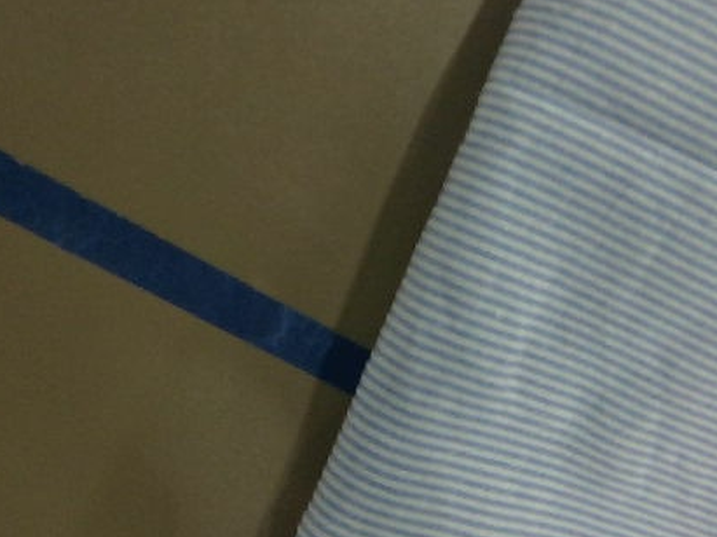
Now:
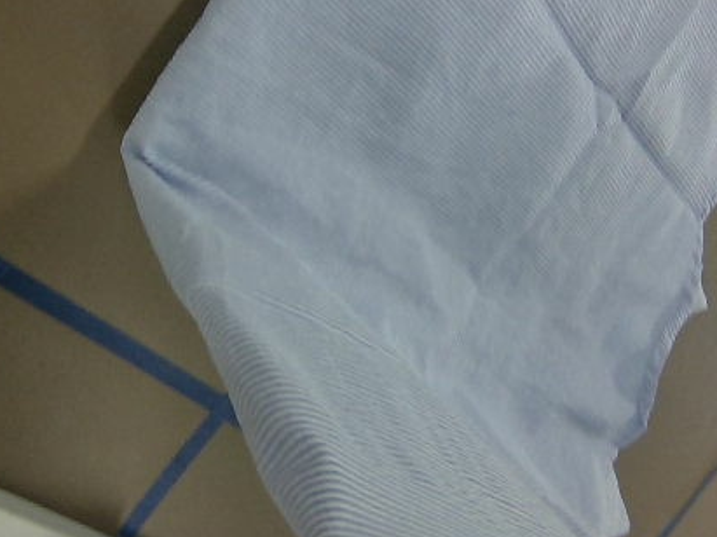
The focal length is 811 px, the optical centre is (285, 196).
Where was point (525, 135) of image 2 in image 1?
out of view
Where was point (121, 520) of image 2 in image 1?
out of view
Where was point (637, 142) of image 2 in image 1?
out of view
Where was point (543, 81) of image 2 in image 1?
out of view
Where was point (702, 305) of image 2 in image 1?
out of view
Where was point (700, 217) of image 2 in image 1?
out of view
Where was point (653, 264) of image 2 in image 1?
out of view
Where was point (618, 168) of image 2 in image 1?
out of view
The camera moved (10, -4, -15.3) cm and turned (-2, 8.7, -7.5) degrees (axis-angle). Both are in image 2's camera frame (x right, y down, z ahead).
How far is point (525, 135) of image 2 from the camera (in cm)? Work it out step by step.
Match in image 1: out of view, so can't triangulate
Depth ≈ 39.3 cm
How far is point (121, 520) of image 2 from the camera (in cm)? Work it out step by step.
Match in image 1: out of view, so can't triangulate
Depth ≈ 35.7 cm
